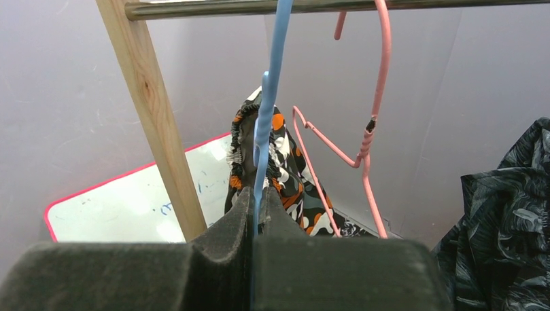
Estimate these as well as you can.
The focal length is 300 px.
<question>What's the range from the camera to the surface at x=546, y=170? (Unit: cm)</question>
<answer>29.4 cm</answer>
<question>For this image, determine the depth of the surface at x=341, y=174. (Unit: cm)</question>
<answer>75.6 cm</answer>
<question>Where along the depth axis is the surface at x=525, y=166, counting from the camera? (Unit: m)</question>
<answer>0.340 m</answer>
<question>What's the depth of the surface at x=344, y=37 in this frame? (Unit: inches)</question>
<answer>22.9 in</answer>
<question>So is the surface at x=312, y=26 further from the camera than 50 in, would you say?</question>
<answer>No</answer>
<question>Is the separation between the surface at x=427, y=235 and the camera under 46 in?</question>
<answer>Yes</answer>
